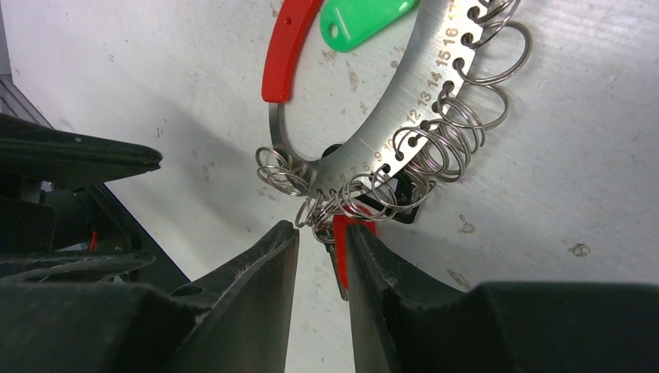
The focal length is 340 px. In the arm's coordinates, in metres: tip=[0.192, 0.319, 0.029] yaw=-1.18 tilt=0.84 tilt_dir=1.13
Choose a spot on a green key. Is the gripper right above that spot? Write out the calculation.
Green key: at (353, 19)
Where the gripper would land: (342, 215)
Error right in the image ≈ 0.003 m
Error up in the image ≈ 0.086 m
Image right, in the arm's axes = (cos(yaw), sin(yaw)) = (cos(-1.18), sin(-1.18)) = (0.381, -0.925)
Image up, in the arm's axes = (-sin(yaw), cos(yaw)) = (0.925, 0.381)
Move = error right × image right + error up × image up = 0.003 × (0.381, -0.925) + 0.086 × (0.925, 0.381) = (0.081, 0.030) m
New position = tip + move = (0.192, 0.319) + (0.081, 0.030) = (0.273, 0.349) m
Distance to move = √(0.081² + 0.030²) = 0.086 m
Lined up (within 0.02 m)? 0.086 ≥ 0.02, so no
